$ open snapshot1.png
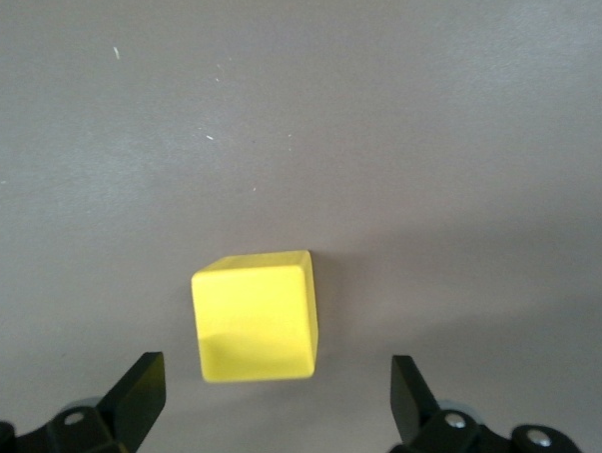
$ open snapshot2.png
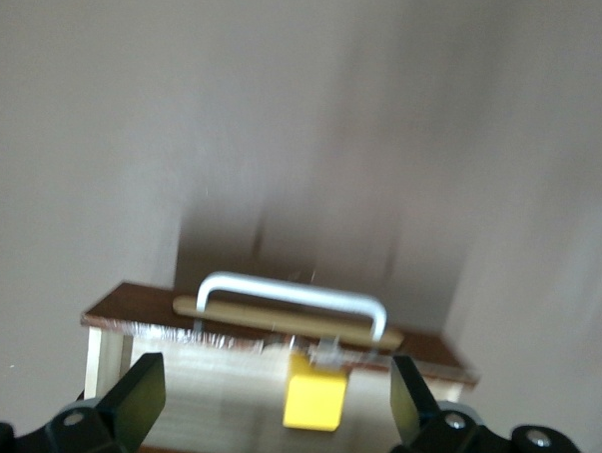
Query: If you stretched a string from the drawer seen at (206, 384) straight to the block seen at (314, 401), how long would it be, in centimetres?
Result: 11.7
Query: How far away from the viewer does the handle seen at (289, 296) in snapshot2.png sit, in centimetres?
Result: 32.5
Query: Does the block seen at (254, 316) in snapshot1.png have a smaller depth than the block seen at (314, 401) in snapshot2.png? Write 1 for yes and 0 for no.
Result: 1
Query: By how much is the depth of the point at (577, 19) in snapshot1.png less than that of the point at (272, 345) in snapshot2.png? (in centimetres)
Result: 12.2
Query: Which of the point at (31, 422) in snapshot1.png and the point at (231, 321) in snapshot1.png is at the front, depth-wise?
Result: point at (231, 321) in snapshot1.png
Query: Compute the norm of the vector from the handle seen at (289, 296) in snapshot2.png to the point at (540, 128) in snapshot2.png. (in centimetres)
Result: 36.1
